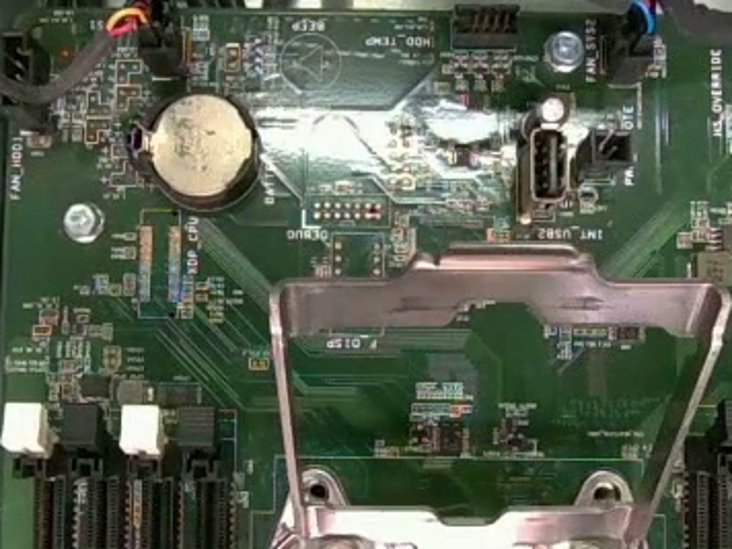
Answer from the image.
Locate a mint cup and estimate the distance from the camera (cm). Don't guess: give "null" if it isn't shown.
null
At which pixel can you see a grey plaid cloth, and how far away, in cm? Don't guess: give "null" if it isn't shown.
null
